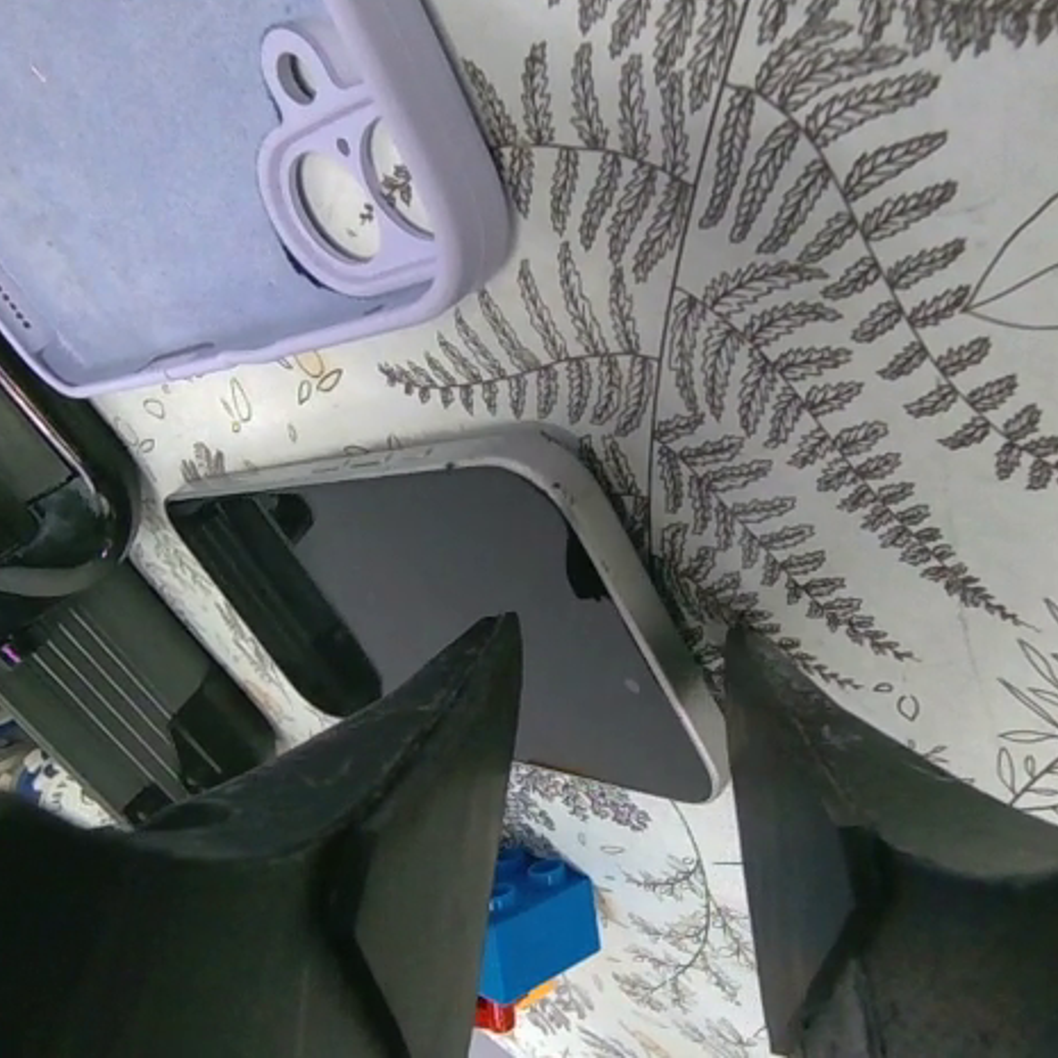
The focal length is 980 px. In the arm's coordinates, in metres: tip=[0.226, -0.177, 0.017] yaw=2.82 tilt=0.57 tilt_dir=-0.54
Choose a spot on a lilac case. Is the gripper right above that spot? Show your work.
Lilac case: pixel (101, 153)
Spot straight below the gripper: (621, 633)
Gap right in the image ≈ -0.105 m
Gap up in the image ≈ 0.050 m
Image right, in the arm's axes = (cos(yaw), sin(yaw)) = (cos(2.82), sin(2.82)) = (-0.949, 0.316)
Image up, in the arm's axes = (-sin(yaw), cos(yaw)) = (-0.316, -0.949)
Move = gap right * image right + gap up * image up = -0.105 * (-0.949, 0.316) + 0.050 * (-0.316, -0.949) = (0.084, -0.081) m
New position = tip + move = (0.226, -0.177) + (0.084, -0.081) = (0.310, -0.258) m
Distance to move = sqrt(0.084^2 + (-0.081)^2) = 0.117 m
Lined up (within 0.02 m)? 0.117 >= 0.02, so no
